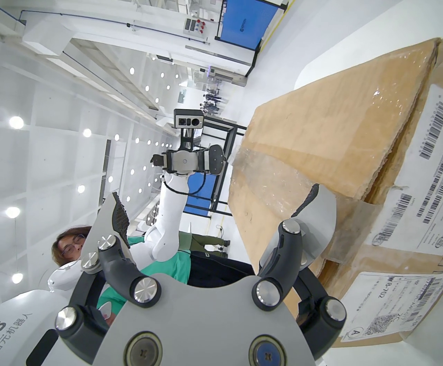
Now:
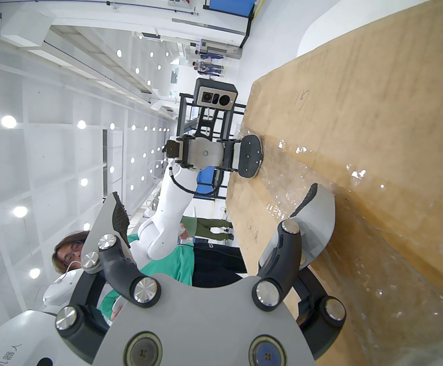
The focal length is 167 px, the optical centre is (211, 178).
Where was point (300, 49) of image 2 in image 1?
[297, 83]
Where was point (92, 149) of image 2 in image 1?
[94, 157]
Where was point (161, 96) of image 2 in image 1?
[167, 114]
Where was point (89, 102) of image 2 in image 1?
[98, 113]
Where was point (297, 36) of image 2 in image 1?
[297, 70]
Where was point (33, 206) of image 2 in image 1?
[26, 208]
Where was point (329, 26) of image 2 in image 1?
[321, 67]
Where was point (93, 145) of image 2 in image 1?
[95, 153]
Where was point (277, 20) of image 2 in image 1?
[280, 55]
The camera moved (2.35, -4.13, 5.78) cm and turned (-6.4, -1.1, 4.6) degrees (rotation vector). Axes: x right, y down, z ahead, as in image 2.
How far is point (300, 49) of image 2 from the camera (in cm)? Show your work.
In image 1: (297, 83)
Lens distortion: too large to triangulate
Estimated depth ≈ 41.5 cm
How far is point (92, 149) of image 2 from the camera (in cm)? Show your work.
In image 1: (94, 157)
Lens distortion: small
Without the rotation = (94, 157) rotated by (6.4, 1.1, -4.6) degrees = (95, 148)
Disparity in x = 95 - 92 = 3 px, too small to triangulate
Estimated depth ≈ 425.8 cm
